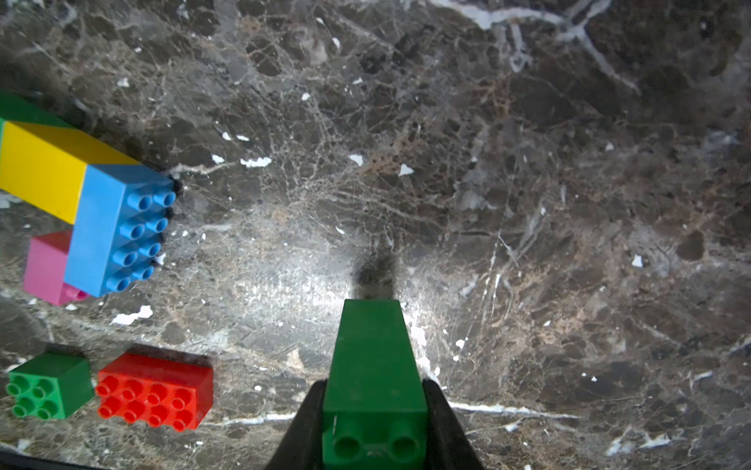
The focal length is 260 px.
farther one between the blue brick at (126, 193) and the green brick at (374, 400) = blue brick
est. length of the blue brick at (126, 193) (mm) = 67
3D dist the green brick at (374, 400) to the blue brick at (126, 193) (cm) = 14.5
